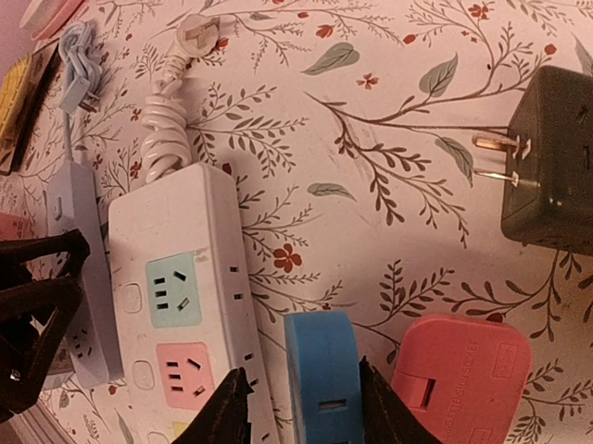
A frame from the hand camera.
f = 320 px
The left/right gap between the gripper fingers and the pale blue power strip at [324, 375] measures 5 mm to the right.
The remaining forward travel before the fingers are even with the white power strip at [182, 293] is 47 mm.
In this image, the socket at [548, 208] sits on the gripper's right.
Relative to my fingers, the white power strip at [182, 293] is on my left.
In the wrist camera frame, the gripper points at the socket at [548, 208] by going up.
